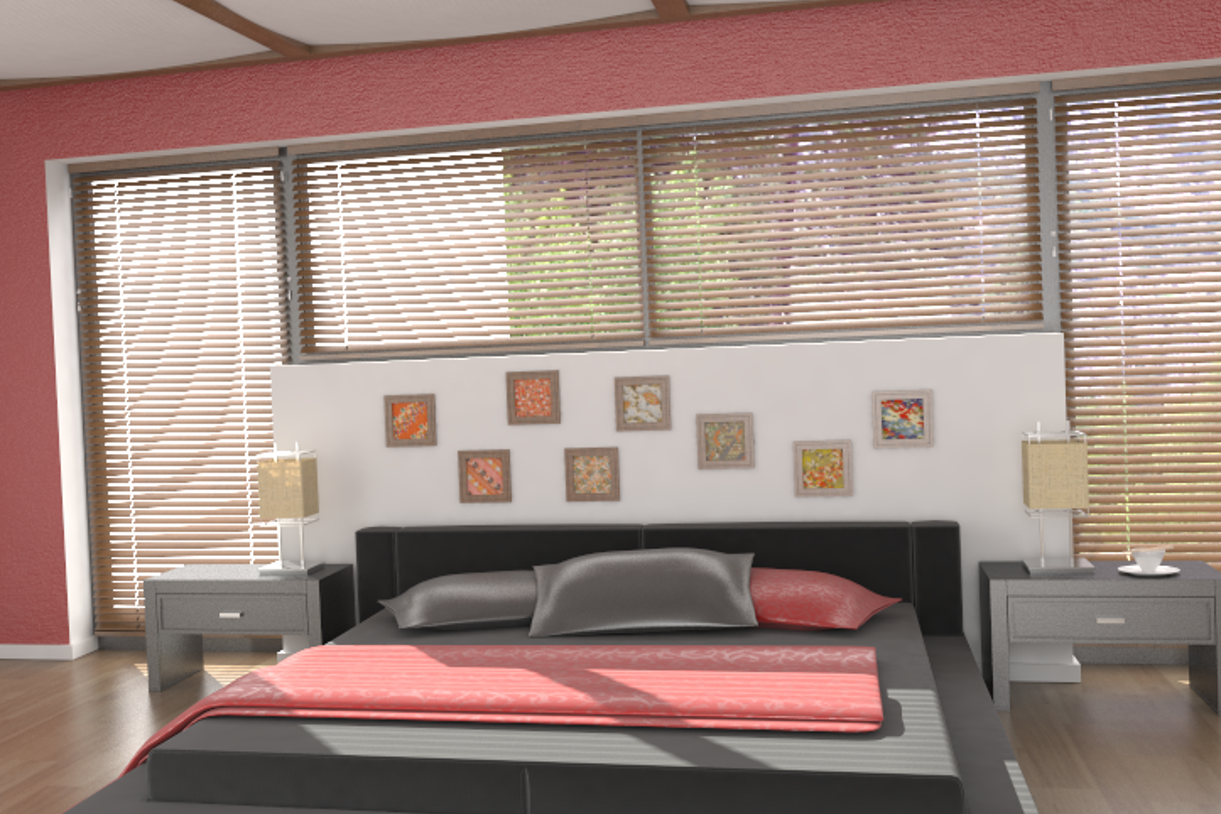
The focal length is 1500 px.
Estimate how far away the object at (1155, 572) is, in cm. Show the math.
Opposite edges: (1117, 569), (1179, 570)
Real span ≈ 19.9 cm
Span in pixels = √((1179 − 1117)² + (570 − 569)²) = 62 px
Depth = focal length × real span ÷ span in pixels = 1500 × 19.9 ÷ 62 = 481.5 cm
